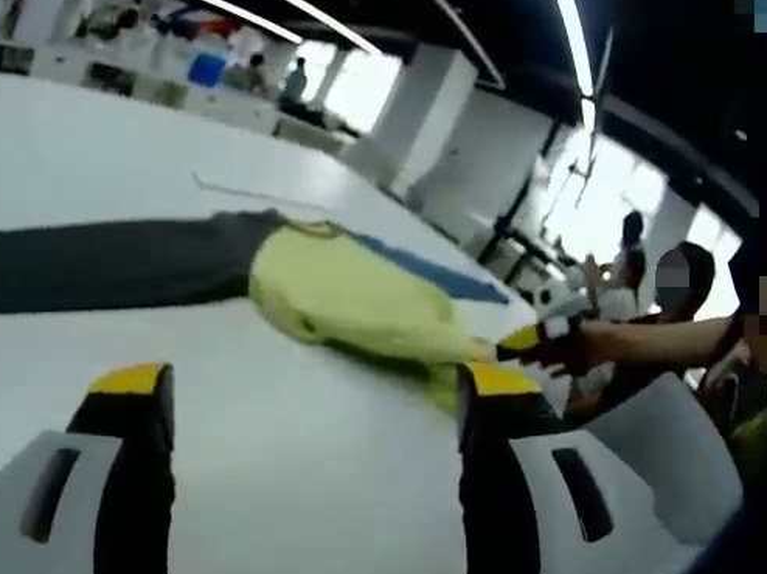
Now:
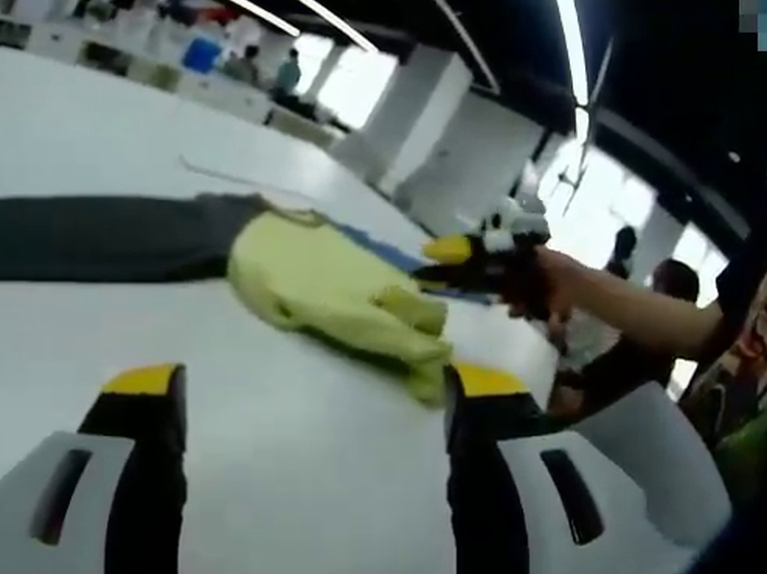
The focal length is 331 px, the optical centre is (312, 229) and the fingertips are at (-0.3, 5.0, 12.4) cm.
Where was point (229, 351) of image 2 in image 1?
[254, 368]
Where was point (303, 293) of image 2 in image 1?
[324, 307]
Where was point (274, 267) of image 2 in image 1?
[294, 282]
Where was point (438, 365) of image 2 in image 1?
[454, 366]
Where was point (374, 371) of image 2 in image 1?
[397, 378]
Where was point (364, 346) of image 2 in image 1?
[385, 353]
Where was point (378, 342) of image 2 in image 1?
[399, 348]
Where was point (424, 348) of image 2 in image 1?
[444, 351]
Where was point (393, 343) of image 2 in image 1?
[413, 349]
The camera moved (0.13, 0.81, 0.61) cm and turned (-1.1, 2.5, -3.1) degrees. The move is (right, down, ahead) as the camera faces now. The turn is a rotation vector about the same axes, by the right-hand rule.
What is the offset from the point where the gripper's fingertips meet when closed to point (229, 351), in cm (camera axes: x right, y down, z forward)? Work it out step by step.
Match in image 1: (254, 368)
Lens distortion: small
Corrected for the turn = (254, 368) rotated by (1.1, -2.5, 3.1) degrees = (232, 358)
Parallax in y = 358 - 351 = 7 px, too small to triangulate
Depth ~ 21.7 cm
Right of the camera ~ -5.9 cm
Down from the camera ~ 8.6 cm
From the fingertips = (right, down, depth) - fingertips = (-5.9, 8.6, 21.7) - (-0.3, 5.0, 12.4) = (-5.6, 3.6, 9.3) cm
If I closed now, would that point be between the fingertips? no
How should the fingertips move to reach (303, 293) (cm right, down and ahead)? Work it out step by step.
Match in image 1: (324, 307)
Lens distortion: small
Corrected for the turn = (324, 307) rotated by (1.1, -2.5, 3.1) degrees = (305, 300)
Parallax in y = 300 - 293 = 7 px, too small to triangulate
Depth ~ 30.1 cm
Right of the camera ~ -0.9 cm
Down from the camera ~ 6.0 cm
From the fingertips = (right, down, depth) - fingertips = (-0.9, 6.0, 30.1) - (-0.3, 5.0, 12.4) = (-0.6, 1.0, 17.7) cm
If I closed now, would that point be between the fingertips? no
